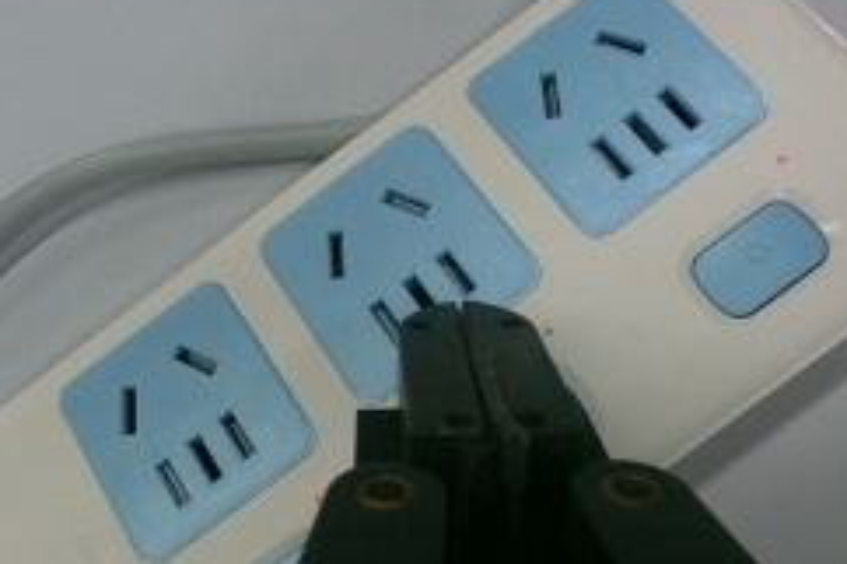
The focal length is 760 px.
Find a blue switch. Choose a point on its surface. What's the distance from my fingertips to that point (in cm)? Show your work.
Where the fingertips would meet: pixel (463, 366), depth ≈ 11.4 cm
Blue switch: pixel (757, 257), depth ≈ 10.8 cm
Ahead = object depth − fingertip depth = 10.8 − 11.4 = -0.6 cm
Right of the fingertips ≈ 4.2 cm
Down from the fingertips ≈ -1.6 cm
Total distance = √(ahead² + right² + down²) = √((-0.6)² + 4.2² + (-1.6)²) = 4.5 cm
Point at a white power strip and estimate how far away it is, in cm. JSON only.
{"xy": [481, 264], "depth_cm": 11.6}
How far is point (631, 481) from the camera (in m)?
0.071
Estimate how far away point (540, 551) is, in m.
0.075
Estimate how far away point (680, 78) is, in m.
0.116
